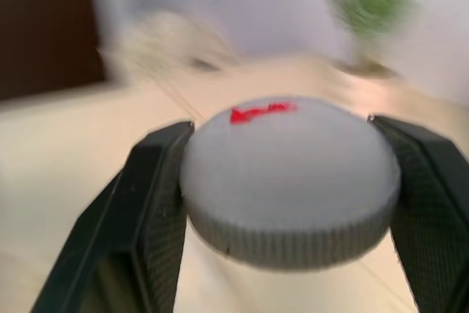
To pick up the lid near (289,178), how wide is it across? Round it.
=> 4cm
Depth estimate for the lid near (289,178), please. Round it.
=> 8cm
